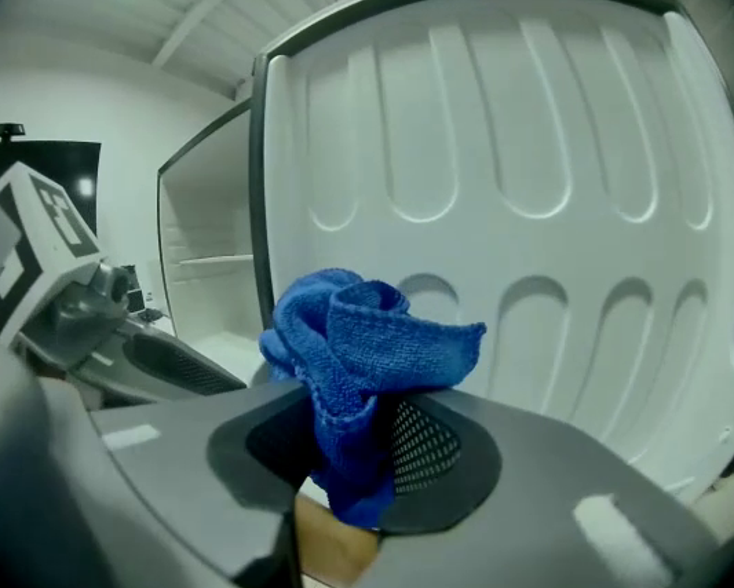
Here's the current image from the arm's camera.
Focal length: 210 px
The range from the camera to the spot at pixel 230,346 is 44 cm.
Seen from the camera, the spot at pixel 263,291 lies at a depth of 17 cm.
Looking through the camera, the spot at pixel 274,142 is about 12 cm away.
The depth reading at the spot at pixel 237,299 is 53 cm.
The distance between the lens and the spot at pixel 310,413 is 9 cm.
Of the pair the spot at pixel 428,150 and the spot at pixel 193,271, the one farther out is the spot at pixel 193,271.
